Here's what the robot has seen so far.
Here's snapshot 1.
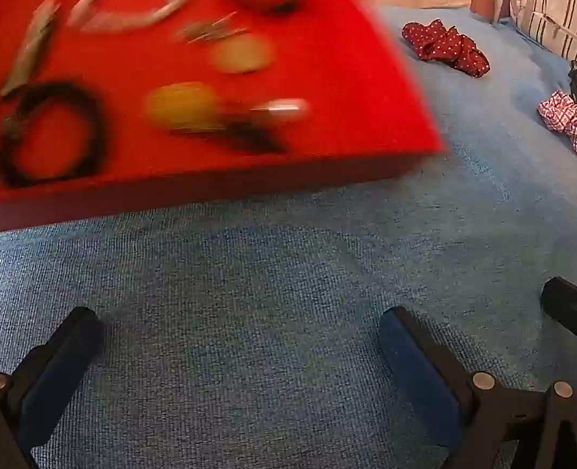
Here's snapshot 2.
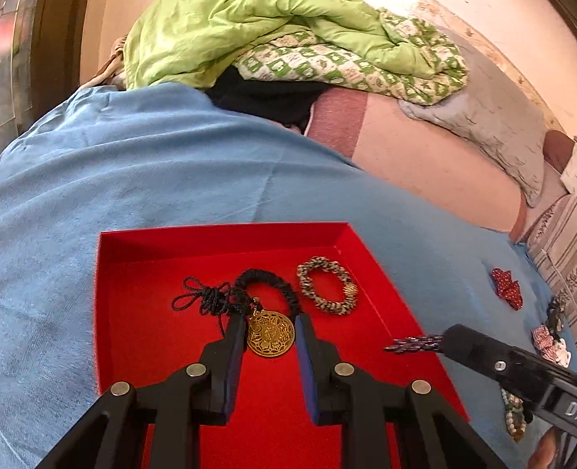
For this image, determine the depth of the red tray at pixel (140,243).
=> ~17.1 cm
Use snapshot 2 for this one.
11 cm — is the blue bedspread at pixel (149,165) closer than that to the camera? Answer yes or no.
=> no
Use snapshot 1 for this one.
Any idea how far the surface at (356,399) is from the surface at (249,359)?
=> ~3.8 cm
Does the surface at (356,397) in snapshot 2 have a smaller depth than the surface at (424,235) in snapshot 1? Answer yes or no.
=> yes
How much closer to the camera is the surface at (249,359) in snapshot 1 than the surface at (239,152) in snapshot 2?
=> 26.5 cm
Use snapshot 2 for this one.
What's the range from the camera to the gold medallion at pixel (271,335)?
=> ~11.8 cm
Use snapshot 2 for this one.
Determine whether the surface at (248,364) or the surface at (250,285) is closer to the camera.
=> the surface at (248,364)
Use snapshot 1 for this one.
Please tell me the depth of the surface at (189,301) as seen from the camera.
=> ~11.5 cm
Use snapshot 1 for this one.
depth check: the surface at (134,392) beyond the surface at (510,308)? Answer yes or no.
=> no
